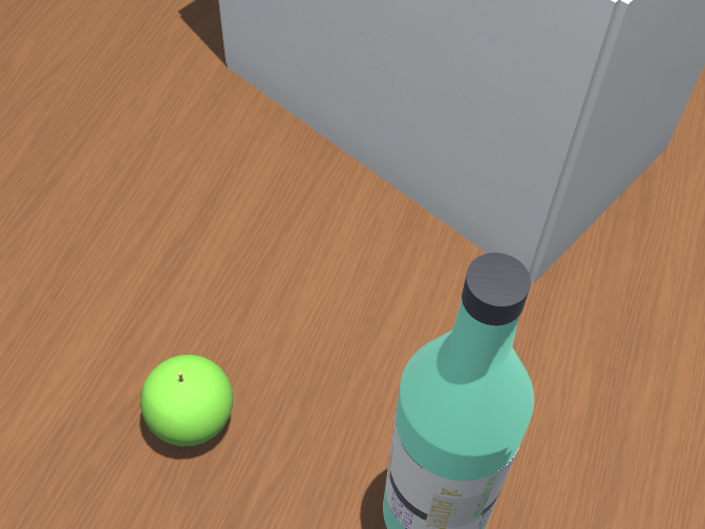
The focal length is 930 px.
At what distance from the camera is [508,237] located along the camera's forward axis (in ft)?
2.529

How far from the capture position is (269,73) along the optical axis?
88.0 centimetres

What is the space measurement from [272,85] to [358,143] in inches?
4.39

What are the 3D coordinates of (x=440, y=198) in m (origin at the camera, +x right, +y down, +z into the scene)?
(0.076, -0.057, 0.807)

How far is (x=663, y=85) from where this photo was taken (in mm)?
729

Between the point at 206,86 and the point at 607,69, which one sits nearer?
the point at 607,69

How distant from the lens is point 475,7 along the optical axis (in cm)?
63.2

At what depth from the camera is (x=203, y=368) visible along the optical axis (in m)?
0.672

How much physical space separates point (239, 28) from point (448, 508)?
1.647ft

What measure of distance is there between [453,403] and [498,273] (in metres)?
0.090

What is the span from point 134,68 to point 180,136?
10.5 cm

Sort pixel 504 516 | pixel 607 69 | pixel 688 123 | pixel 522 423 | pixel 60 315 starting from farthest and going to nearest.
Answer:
pixel 688 123 → pixel 60 315 → pixel 504 516 → pixel 607 69 → pixel 522 423

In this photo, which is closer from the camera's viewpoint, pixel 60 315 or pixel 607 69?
pixel 607 69

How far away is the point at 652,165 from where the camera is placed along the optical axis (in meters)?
0.871

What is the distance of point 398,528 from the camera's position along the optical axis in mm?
639

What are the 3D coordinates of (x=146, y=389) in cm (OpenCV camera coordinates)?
(-14.8, 9.0, 66.9)

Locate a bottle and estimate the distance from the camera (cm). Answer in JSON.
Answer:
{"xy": [462, 408], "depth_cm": 48.6}

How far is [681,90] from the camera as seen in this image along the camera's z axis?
78.8 cm
